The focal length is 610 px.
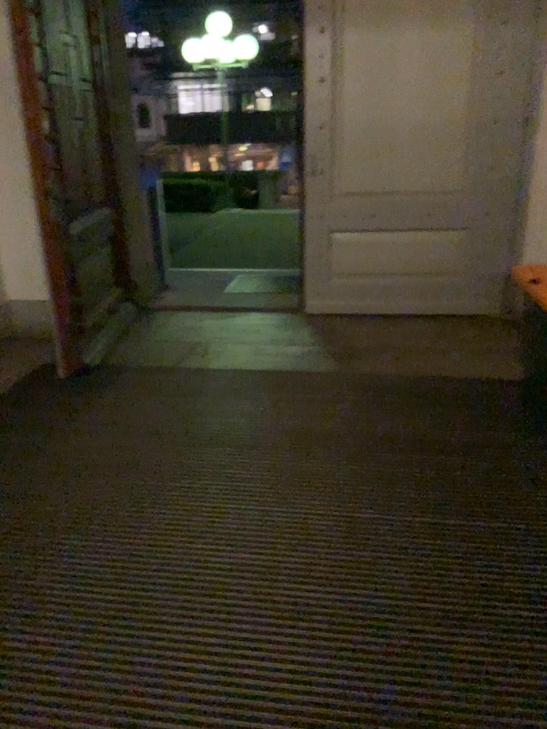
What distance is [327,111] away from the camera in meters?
4.33

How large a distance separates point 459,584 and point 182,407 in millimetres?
1738

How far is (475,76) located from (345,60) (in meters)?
0.89

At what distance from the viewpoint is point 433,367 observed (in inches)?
146

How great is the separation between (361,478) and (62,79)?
10.0 feet

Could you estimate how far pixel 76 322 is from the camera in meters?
4.10

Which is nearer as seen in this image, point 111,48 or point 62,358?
point 62,358

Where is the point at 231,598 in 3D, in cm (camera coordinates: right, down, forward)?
(-13, 77, 194)

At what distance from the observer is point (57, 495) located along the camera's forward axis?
2.49 m

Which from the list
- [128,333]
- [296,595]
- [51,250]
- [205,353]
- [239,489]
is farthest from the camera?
[128,333]

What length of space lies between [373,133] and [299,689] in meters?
3.73

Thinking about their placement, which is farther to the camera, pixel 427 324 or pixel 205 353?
pixel 427 324

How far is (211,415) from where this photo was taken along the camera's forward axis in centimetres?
316

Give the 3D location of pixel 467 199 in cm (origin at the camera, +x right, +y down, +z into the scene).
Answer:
(140, -113, 439)

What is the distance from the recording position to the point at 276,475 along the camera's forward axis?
2627 mm

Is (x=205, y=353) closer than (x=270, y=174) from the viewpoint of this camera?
Yes

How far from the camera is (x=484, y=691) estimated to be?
161cm

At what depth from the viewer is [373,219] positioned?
14.9 feet

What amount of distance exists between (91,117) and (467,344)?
3106mm

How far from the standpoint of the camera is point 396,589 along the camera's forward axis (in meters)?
1.97

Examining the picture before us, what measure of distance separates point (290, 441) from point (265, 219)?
2409 mm

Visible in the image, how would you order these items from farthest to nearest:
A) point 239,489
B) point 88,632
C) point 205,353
point 205,353, point 239,489, point 88,632

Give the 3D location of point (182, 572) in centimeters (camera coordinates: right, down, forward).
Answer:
(-30, 73, 206)
